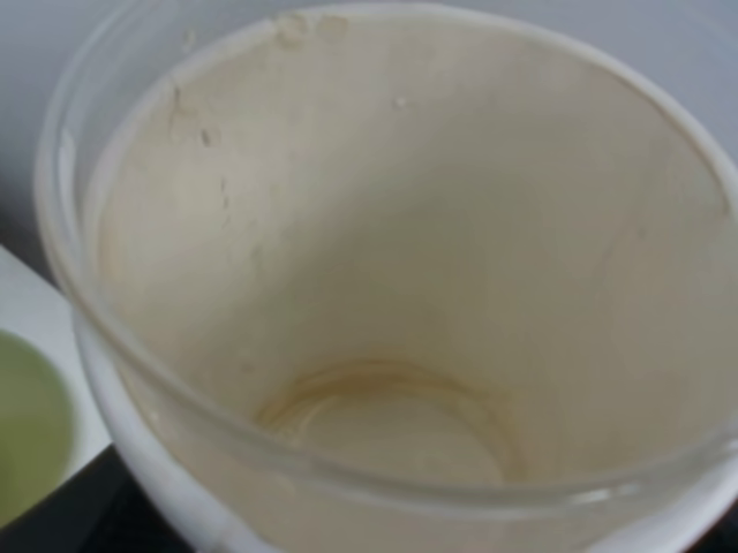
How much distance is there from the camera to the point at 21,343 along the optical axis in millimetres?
325

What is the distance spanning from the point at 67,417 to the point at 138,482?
0.254 m

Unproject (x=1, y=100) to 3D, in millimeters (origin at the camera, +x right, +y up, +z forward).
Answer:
(-192, 91, 367)

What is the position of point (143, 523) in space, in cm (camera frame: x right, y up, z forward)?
(-3.1, -3.4, 9.8)

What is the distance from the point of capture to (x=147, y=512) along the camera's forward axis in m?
0.098

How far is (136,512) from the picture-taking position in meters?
0.095

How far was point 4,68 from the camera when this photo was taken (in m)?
0.368

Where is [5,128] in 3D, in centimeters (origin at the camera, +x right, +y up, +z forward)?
(-19.0, 7.7, 36.7)

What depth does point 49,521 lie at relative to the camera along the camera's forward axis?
8.0 centimetres

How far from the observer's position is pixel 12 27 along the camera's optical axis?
0.372 metres

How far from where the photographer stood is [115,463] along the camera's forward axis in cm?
9.2

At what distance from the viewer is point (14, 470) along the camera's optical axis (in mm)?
303

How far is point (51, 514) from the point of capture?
0.266ft

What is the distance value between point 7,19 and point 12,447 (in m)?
0.223
